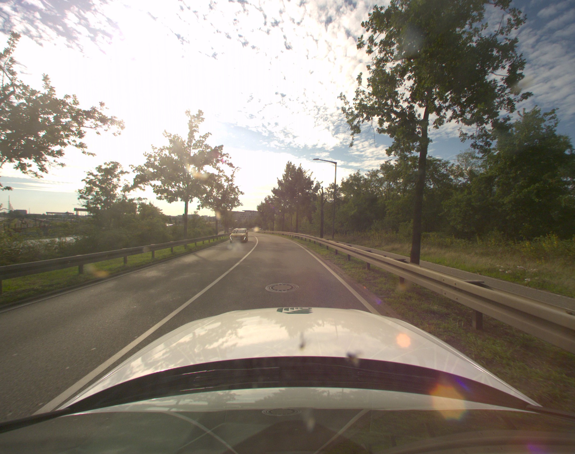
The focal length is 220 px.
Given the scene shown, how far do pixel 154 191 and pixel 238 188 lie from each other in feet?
55.1

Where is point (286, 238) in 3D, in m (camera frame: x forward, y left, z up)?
(28.13, 0.64, -1.64)

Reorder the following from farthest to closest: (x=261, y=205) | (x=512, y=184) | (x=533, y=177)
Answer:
(x=261, y=205) > (x=512, y=184) > (x=533, y=177)

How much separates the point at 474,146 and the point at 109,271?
10742 millimetres

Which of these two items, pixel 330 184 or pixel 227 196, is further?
pixel 330 184

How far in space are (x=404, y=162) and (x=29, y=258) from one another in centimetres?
1460

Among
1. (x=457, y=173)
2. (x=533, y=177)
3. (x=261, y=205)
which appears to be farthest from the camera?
(x=261, y=205)

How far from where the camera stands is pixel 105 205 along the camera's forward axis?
1665 cm

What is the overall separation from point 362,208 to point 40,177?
40.4 metres

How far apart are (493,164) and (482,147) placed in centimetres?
2044

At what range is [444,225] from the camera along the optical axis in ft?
79.9

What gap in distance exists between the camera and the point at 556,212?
1451 cm

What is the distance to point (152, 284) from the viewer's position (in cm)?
611

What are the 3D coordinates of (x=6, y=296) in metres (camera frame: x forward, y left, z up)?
(4.69, 6.20, -1.53)

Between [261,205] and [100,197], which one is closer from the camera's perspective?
[100,197]

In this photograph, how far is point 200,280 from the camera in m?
6.41

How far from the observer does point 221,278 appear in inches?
262

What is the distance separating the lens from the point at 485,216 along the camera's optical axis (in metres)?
16.4

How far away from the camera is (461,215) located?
1750 cm

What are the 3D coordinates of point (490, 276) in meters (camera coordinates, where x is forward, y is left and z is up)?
(6.43, -5.95, -1.51)

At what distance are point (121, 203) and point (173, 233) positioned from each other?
21.6 ft

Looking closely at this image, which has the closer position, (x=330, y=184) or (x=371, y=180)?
(x=371, y=180)

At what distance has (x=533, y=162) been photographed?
14.3 m
